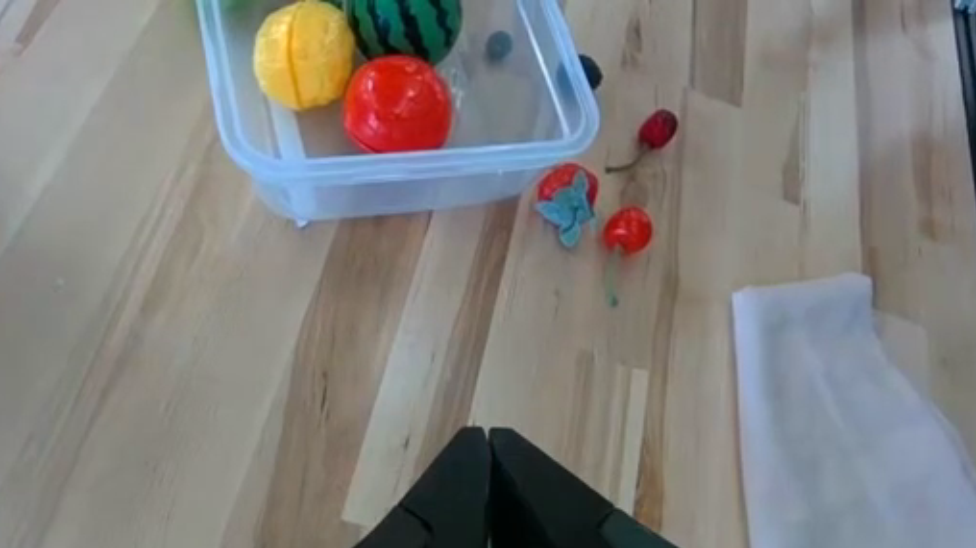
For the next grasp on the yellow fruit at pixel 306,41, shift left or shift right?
Left

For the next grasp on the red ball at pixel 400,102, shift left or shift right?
Left

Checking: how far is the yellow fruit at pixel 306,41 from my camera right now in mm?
304 millimetres

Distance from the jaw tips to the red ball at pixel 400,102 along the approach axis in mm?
227 millimetres

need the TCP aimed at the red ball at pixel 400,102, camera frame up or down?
Up

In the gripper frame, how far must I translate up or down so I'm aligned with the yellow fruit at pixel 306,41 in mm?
95 millimetres up

